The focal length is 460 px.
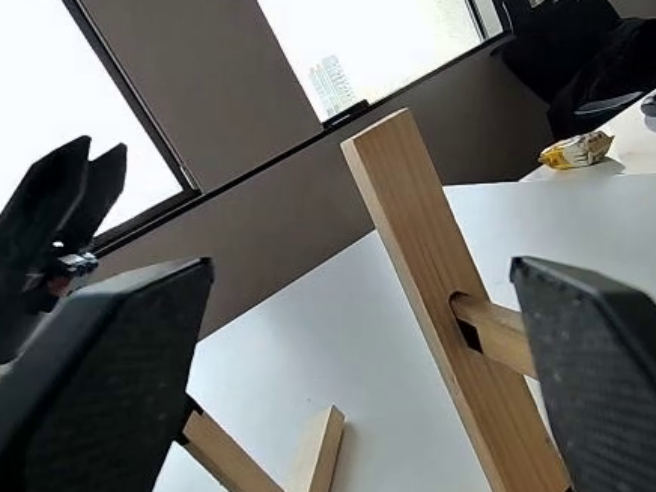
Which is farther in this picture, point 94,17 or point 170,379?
point 94,17

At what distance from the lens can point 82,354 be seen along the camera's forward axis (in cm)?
6.7

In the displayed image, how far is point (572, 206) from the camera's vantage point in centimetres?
57.8

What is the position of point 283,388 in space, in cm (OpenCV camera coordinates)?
(-5.2, 17.0, 55.2)

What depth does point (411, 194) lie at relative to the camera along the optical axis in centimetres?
21.3

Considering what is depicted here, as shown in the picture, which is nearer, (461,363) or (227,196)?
(461,363)

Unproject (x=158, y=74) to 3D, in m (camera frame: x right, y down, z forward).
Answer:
(-0.510, -0.524, 1.452)

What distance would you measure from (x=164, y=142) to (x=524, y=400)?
1495 mm

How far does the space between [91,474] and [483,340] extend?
0.17 meters

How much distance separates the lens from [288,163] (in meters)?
1.55

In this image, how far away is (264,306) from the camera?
2.822ft

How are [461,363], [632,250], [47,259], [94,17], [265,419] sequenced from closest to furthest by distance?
[461,363]
[47,259]
[632,250]
[265,419]
[94,17]

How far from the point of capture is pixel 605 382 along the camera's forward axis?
0.210ft

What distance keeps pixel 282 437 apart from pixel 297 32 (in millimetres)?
1554

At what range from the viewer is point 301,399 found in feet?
1.67

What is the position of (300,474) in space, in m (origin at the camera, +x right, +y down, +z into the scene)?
(-0.021, 0.183, 0.370)

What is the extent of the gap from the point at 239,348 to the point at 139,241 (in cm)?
85.8

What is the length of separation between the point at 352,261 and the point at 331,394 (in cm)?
38.1

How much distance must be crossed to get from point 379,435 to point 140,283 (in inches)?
13.90

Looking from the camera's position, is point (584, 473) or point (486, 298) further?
point (486, 298)

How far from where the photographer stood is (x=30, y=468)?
57mm

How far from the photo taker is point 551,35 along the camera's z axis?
1611mm

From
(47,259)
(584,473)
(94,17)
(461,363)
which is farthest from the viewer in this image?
(94,17)
